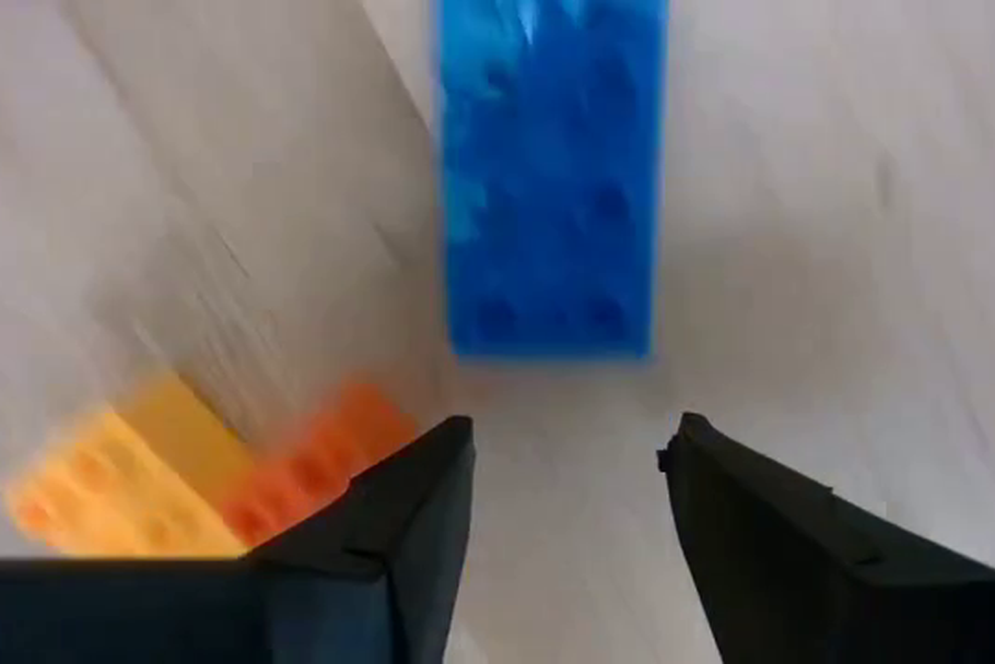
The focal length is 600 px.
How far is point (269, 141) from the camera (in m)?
0.10
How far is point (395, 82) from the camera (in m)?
0.10
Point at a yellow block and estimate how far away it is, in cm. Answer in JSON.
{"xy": [118, 491], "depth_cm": 10.5}
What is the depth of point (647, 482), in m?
0.12
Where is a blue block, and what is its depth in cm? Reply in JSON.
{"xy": [551, 67], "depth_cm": 8.5}
